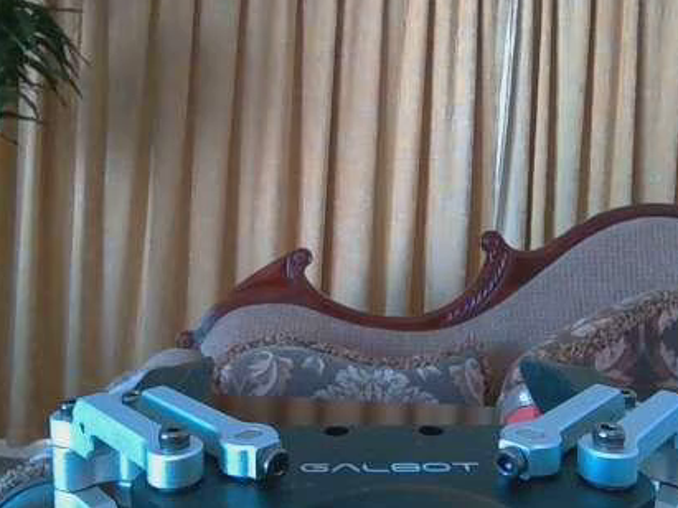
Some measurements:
Query: What's the camera depth reading for the spot at (169, 157), in cm? Leave out the unit.
Result: 240
Query: What's the length of the vector from the spot at (375, 241) to the spot at (484, 202), in cm? Leave out the unit.
Result: 43
Query: Is it the spot at (281, 320) or the spot at (47, 121) that's closer to the camera?
Result: spot at (281, 320)
Query: How far into the scene is the spot at (375, 383), counting from the camera, in cm? Leave out the unit.
Result: 165
Query: Can you tell how far the spot at (357, 337) is from the camera, in cm? Leave out the unit.
Result: 184
Query: distance the spot at (357, 337) and the spot at (281, 320)
Answer in cm. Leave out the unit.
Result: 22
Query: please estimate depth for the spot at (375, 241)
Answer in cm. Leave out the unit.
Result: 243
Query: What distance is the spot at (484, 202) from the camera at, in cm? Leave out the unit.
Result: 242
